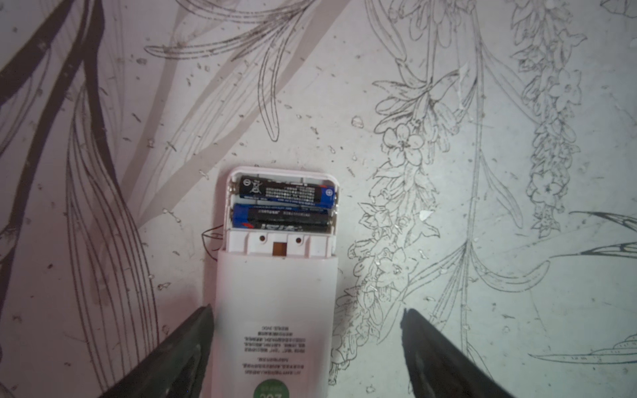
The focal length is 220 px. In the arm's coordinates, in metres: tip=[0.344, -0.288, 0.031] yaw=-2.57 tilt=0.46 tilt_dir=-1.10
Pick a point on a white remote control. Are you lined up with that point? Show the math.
White remote control: at (275, 310)
Going straight down, the gripper lands at: (303, 318)
Gap right in the picture ≈ -0.012 m
Gap up in the picture ≈ 0.003 m
Picture right, in the arm's axes = (cos(yaw), sin(yaw)) = (cos(-2.57), sin(-2.57)) = (-0.841, -0.541)
Picture up, in the arm's axes = (-sin(yaw), cos(yaw)) = (0.541, -0.841)
Move = gap right · picture right + gap up · picture up = -0.012 · (-0.841, -0.541) + 0.003 · (0.541, -0.841) = (0.012, 0.004) m
New position = tip + move = (0.344, -0.288) + (0.012, 0.004) = (0.356, -0.284) m
Distance to move = √(0.012² + 0.004²) = 0.013 m
Lined up (within 0.02 m)? 0.013 < 0.02, so yes
